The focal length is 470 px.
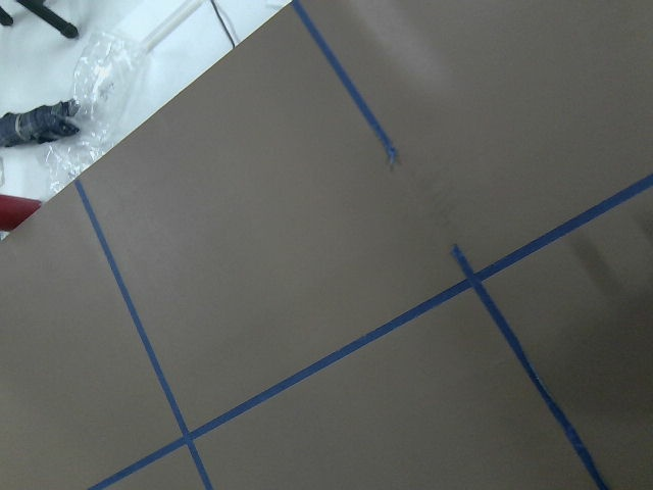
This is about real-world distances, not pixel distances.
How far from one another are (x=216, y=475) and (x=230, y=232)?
0.975 feet

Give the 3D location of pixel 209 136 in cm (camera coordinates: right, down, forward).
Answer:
(-15.1, -14.3, 60.9)

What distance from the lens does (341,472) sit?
526 millimetres

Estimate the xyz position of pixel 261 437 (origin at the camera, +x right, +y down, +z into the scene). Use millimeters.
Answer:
(-77, 224, 560)

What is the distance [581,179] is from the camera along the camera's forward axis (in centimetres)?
46.0

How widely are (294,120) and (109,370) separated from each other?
41.4 cm

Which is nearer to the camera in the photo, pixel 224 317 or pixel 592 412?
pixel 592 412

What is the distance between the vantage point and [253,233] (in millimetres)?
579

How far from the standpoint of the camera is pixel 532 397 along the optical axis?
46.4 cm

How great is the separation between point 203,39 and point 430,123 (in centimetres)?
42.2

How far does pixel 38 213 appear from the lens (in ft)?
2.310

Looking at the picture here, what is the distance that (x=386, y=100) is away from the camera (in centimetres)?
53.2

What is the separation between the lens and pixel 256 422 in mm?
564

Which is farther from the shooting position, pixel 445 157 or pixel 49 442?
pixel 49 442

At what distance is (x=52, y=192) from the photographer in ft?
2.714

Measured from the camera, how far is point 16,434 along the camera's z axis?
0.694 metres

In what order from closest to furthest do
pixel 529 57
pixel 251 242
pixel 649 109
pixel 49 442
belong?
pixel 649 109 → pixel 529 57 → pixel 251 242 → pixel 49 442

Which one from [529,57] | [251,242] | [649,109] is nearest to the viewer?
[649,109]

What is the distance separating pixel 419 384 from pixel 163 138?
44.9cm

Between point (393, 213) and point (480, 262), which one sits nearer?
point (480, 262)

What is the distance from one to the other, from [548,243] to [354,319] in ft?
0.704

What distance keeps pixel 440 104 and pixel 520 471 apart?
0.382 metres

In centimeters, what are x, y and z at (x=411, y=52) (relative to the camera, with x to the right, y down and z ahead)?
(9.4, -21.6, 52.5)
